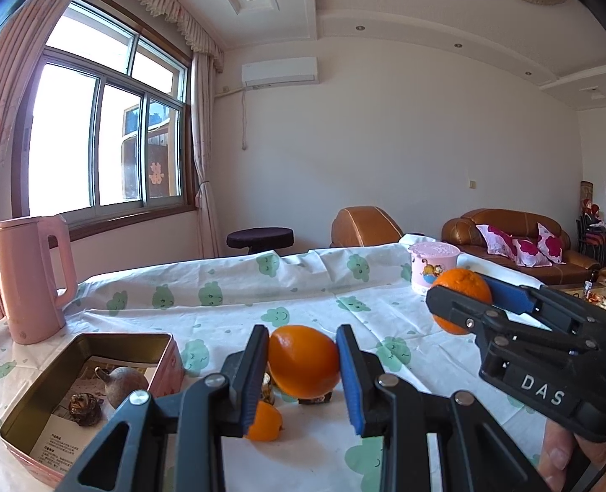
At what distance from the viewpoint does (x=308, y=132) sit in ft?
7.979

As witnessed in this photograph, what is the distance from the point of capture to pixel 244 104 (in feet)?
7.866

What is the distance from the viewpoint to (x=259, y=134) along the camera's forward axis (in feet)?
8.069

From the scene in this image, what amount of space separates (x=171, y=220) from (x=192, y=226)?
0.359m

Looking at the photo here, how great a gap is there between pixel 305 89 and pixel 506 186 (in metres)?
2.589

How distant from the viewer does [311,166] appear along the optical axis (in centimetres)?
249.7

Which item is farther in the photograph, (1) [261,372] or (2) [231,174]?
(2) [231,174]

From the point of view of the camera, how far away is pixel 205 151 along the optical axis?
2.196 metres

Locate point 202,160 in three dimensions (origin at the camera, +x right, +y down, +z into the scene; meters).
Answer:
(-0.930, -0.813, 2.177)

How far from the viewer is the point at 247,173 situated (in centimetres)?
253.8

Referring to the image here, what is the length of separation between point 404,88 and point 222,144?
2.051 m

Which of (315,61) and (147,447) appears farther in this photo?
(315,61)

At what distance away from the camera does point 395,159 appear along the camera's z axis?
242.5cm

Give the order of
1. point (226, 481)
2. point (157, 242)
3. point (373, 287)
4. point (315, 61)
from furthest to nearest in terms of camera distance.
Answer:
point (315, 61) > point (157, 242) > point (373, 287) > point (226, 481)

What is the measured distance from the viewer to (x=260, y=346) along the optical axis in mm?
98

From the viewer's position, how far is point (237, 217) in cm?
261.8

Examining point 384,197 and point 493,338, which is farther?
point 384,197

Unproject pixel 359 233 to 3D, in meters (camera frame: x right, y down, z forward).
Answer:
(0.314, -0.075, 1.407)

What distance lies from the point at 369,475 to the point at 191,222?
2397 mm

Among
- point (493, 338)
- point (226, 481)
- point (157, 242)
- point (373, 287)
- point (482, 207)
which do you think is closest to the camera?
point (493, 338)

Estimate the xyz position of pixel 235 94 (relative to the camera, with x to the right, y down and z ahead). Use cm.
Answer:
(-72.1, -166.6, 237.4)

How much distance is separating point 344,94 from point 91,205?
2448 mm

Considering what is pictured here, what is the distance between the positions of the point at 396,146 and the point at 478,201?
45.70 inches
